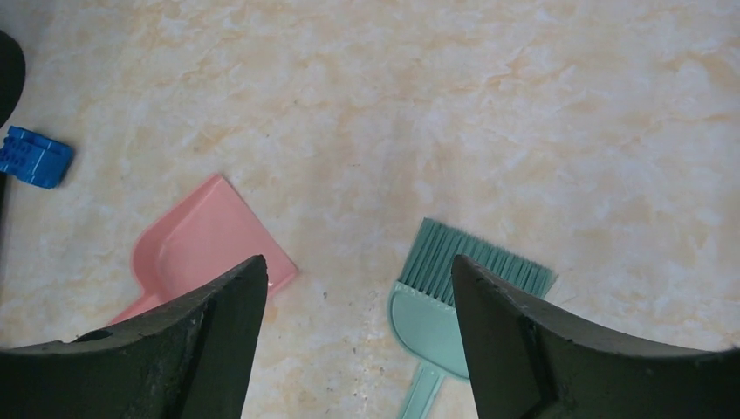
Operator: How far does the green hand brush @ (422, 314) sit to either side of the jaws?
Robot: right 5.0 cm
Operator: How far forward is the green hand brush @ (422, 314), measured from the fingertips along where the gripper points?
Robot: 6.4 cm
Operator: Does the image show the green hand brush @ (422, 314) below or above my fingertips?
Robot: below
